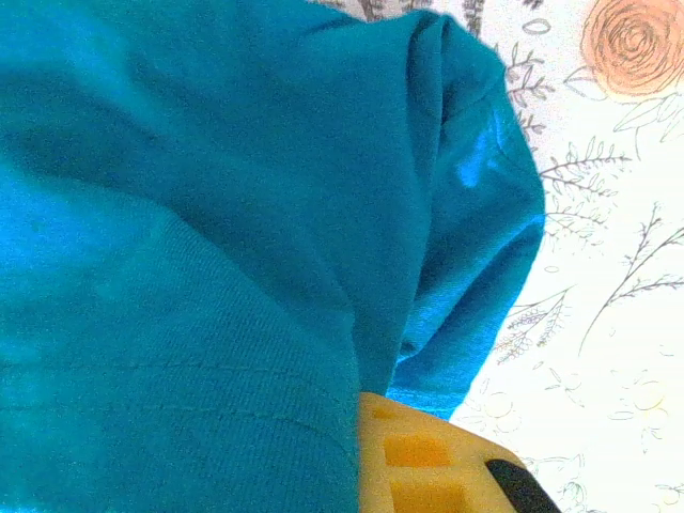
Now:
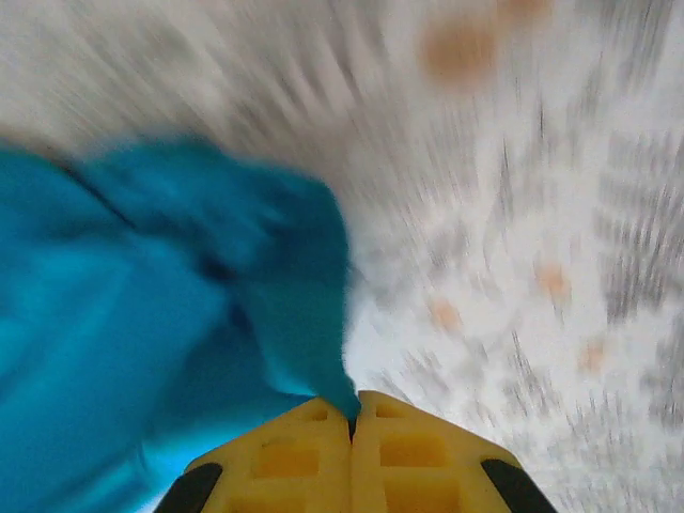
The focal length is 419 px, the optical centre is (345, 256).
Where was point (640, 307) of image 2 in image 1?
out of view
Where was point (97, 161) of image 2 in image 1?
out of view
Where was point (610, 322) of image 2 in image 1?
out of view
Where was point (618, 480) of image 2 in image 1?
out of view
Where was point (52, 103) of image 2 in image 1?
out of view
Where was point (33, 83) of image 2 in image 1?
out of view
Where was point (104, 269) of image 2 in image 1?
out of view
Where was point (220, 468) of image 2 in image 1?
on the gripper
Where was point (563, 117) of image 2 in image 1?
out of view
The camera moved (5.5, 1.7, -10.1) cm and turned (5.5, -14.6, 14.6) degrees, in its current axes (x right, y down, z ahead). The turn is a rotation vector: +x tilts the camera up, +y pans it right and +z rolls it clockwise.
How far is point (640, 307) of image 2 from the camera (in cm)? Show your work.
Match in image 1: out of view, so can't triangulate
Depth by eye ≈ 20.9 cm
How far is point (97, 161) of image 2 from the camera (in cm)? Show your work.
Match in image 1: out of view, so can't triangulate
Depth by eye ≈ 26.9 cm
